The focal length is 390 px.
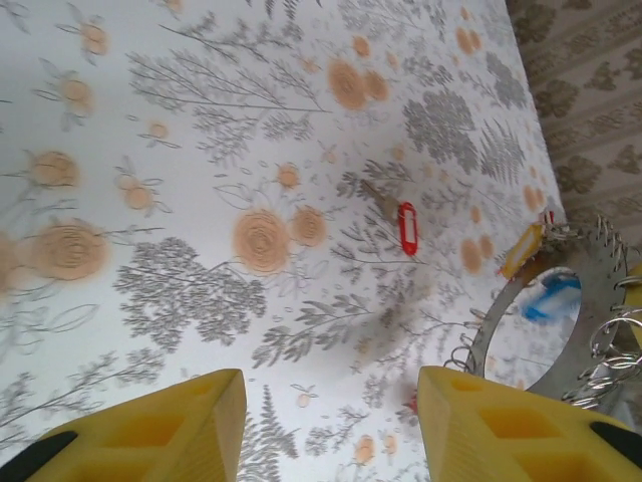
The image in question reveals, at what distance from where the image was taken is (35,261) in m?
0.172

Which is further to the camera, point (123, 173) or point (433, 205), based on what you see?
point (433, 205)

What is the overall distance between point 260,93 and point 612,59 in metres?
0.647

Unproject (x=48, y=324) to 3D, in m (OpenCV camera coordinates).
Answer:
(-0.122, 0.037, 0.171)

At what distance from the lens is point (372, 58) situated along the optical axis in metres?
0.376

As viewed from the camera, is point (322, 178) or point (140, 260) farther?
point (322, 178)

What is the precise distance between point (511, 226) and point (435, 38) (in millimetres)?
253

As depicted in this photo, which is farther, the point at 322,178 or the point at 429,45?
the point at 429,45

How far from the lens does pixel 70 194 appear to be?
187 millimetres

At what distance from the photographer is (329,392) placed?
263 millimetres

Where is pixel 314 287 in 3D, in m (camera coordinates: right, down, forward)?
(-0.007, 0.032, 0.273)

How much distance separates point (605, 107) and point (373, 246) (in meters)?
0.577

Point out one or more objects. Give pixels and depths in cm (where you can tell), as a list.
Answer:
- keyring (492, 346)
- loose key (401, 221): 35.1 cm

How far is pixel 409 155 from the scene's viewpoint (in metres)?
0.383

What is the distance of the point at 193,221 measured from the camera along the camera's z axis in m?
0.225

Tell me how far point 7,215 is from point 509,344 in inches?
18.01

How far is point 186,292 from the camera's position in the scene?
0.214m

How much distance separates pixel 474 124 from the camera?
1.628 feet
